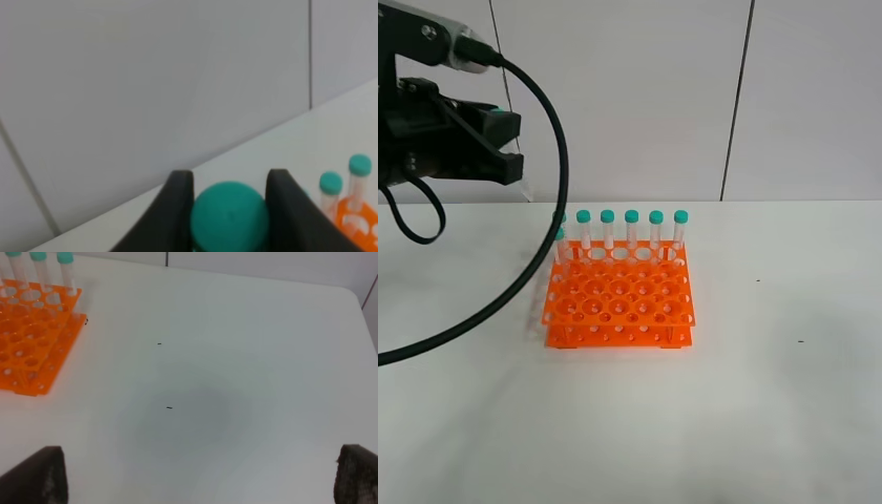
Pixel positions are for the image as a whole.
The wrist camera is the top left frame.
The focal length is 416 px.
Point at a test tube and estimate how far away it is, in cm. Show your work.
Pixel: (229, 223)
Edge pixels: (190, 221), (268, 221)
Span in the image = 268 - 190 = 78 px
Actual span ≈ 1.9 cm
Depth = focal length * actual span / span in the image = 416 * 1.9 / 78 = 10.1 cm
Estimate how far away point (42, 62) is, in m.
0.404
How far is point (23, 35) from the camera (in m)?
0.384
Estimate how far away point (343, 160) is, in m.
0.532
